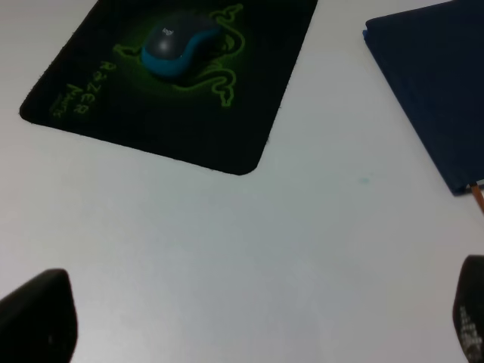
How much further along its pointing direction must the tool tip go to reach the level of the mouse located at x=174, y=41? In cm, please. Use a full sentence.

Counting only the direction the gripper points, the mouse located at x=174, y=41 is ahead of the jaw tips by 36.7 centimeters.

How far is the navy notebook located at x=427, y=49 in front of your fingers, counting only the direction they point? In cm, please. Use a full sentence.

The navy notebook located at x=427, y=49 lies ahead of the gripper tips, along the gripper axis, by 37.3 centimeters.

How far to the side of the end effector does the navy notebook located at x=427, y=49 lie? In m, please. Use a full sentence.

Centering the tool tip on the navy notebook located at x=427, y=49 calls for a sideways translation of 0.179 meters right.

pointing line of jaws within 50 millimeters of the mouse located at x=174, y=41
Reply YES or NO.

NO

